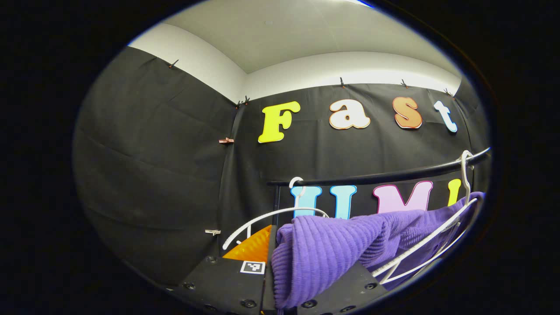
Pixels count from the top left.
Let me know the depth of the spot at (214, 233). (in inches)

about 29.8 inches

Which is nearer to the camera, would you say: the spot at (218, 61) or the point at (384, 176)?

the point at (384, 176)

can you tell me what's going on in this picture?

a fisheye view shows a purple ribbed garment and white hangers by a rail, in front of black curtains with big colorful letters on them.

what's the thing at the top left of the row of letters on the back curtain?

a yellow-green letter f

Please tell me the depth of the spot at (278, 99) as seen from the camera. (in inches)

about 39.6 inches

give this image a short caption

purple garment and hangers before colorful letters

